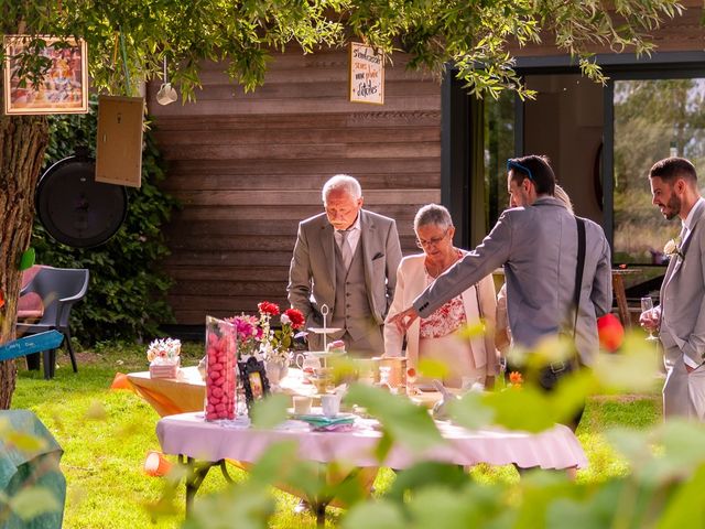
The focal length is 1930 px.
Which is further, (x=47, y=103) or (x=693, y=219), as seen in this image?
(x=693, y=219)

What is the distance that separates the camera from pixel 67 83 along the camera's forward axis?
23.9 ft

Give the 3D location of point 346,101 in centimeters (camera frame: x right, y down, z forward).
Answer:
(-6, -164, 1955)

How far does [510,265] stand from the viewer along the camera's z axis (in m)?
8.49

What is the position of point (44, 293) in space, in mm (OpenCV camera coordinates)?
(-2892, 274, 18135)

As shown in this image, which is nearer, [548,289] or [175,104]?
[548,289]

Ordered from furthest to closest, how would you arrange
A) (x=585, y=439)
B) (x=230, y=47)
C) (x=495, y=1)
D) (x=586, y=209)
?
(x=586, y=209) → (x=585, y=439) → (x=230, y=47) → (x=495, y=1)

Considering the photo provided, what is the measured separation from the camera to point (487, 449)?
656cm

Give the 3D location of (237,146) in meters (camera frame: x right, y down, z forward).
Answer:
(-1.21, -1.24, 20.28)

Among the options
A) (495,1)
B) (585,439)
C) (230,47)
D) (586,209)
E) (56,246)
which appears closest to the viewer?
(495,1)

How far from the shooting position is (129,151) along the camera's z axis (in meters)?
7.62

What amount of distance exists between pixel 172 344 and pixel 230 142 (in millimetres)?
10545

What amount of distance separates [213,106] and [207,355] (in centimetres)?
1310

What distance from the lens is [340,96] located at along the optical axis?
19.6 metres

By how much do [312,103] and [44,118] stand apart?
38.6ft

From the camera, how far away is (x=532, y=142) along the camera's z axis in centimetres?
2514

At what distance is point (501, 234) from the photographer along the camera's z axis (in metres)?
8.40

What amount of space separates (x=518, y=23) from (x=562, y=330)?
1659mm

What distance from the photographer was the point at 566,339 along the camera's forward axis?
3.44ft

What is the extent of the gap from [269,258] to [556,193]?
11.6 metres

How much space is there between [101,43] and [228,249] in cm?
1354

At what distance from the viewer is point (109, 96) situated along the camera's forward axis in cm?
763

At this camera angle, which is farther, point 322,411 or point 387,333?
point 387,333
